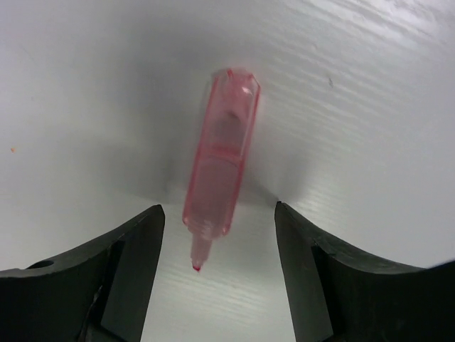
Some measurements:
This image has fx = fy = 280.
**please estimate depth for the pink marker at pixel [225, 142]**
~13.9cm

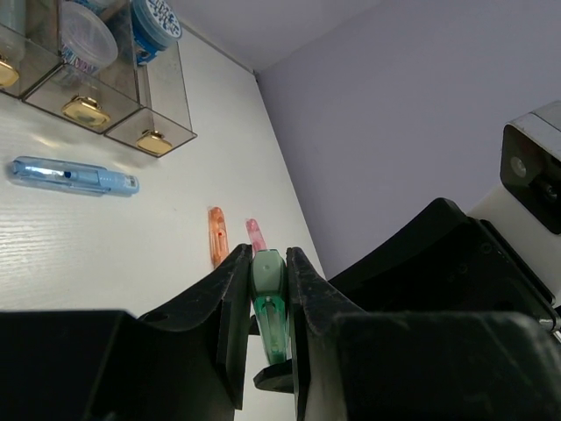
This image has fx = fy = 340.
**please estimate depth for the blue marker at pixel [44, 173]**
~28.5cm

